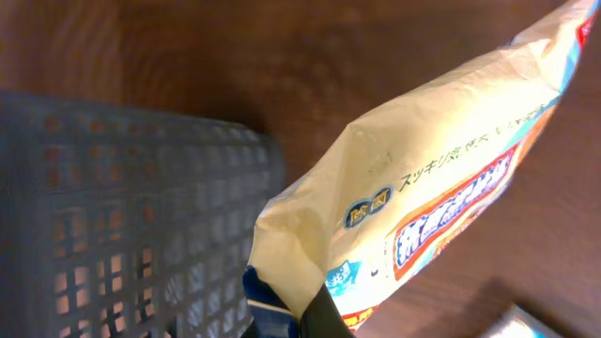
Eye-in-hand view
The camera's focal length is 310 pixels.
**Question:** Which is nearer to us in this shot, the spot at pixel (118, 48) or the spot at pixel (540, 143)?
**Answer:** spot at pixel (540, 143)

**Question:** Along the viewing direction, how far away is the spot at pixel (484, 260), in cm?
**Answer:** 26.1

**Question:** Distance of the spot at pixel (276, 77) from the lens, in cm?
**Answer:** 36.6

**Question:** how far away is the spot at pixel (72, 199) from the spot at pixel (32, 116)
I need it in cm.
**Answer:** 4.8

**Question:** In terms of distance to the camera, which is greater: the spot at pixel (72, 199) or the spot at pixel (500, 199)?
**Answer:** spot at pixel (500, 199)

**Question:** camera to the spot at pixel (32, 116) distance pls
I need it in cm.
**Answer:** 16.1

